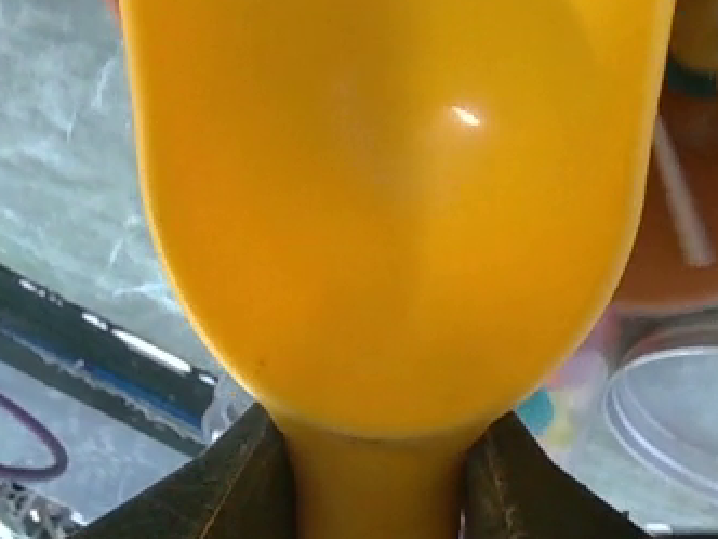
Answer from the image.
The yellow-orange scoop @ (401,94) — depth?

121 mm.

